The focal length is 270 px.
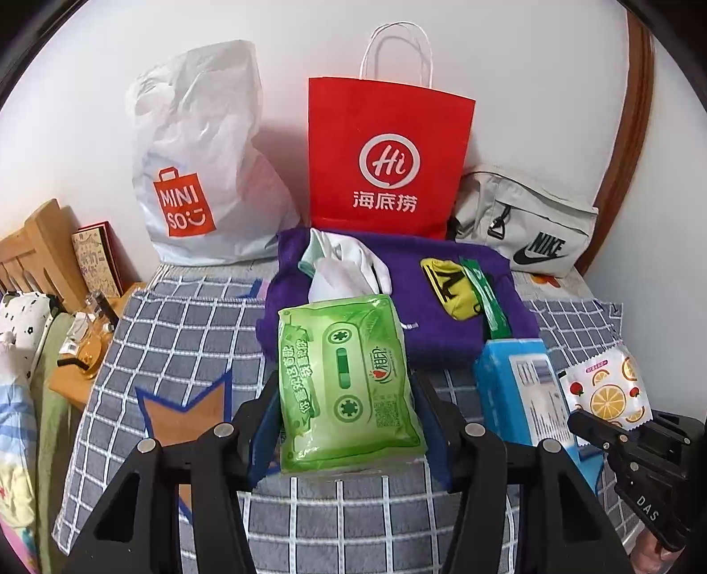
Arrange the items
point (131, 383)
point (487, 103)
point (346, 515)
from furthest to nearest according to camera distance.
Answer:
point (487, 103)
point (131, 383)
point (346, 515)

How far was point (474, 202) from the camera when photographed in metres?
0.429

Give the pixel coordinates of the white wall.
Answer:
(509, 52)

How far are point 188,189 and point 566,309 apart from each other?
0.639m

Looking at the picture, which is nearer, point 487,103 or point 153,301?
point 153,301

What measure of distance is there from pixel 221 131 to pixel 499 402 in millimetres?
418

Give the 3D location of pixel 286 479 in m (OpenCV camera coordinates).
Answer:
(-0.062, 0.176, 0.201)

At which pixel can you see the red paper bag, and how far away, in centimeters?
[389, 154], 35.0 centimeters

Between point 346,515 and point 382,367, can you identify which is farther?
point 346,515

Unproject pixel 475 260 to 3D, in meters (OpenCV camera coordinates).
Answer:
(0.186, -0.043, 0.389)

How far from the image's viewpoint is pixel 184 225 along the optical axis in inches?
12.37

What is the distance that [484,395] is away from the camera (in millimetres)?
264

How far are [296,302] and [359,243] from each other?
12.3cm

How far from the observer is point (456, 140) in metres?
0.331

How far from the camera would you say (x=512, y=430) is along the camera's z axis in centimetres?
19.9

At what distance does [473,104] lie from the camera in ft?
0.965

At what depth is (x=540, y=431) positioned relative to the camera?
0.190 m

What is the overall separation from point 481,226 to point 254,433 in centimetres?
47.0

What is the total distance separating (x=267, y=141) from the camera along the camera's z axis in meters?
0.427
